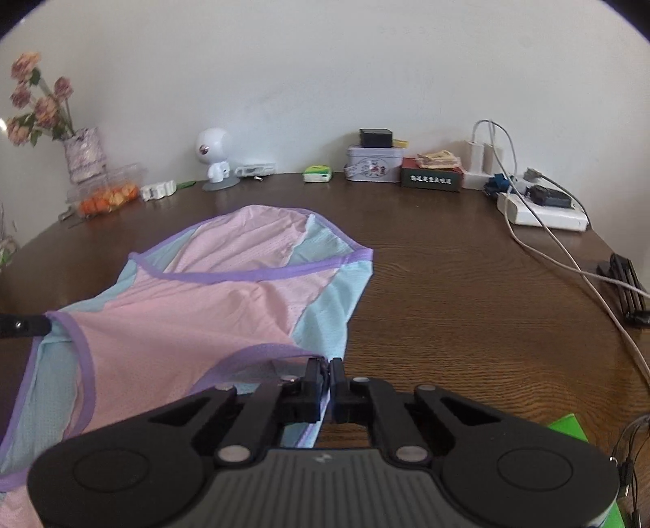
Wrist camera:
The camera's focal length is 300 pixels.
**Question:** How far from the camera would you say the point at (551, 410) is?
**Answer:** ~15 cm

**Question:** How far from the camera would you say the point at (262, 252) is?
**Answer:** ~32 cm

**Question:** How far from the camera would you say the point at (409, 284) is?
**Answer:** ~27 cm

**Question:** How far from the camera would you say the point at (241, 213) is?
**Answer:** ~42 cm

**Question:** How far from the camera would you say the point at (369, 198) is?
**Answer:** ~46 cm

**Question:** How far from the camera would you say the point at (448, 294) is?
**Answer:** ~25 cm

